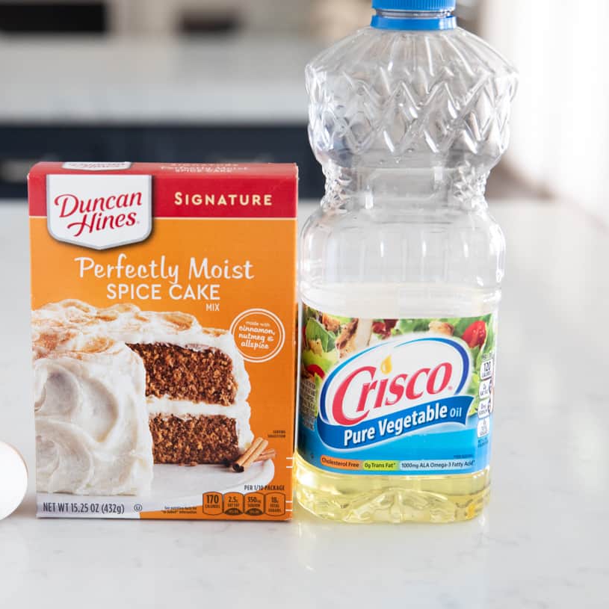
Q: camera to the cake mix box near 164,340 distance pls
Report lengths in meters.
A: 0.851
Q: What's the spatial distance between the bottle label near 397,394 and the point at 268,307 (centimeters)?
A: 8.1
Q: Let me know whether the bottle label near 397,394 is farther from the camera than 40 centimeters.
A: Yes
